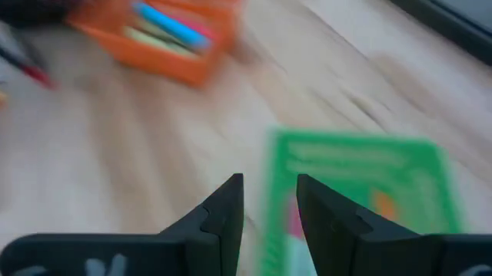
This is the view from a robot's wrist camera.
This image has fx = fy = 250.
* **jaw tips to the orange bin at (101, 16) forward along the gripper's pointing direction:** 21.6 centimetres
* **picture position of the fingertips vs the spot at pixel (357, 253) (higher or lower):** higher
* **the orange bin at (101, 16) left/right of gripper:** left
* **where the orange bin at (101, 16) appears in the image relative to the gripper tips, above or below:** above
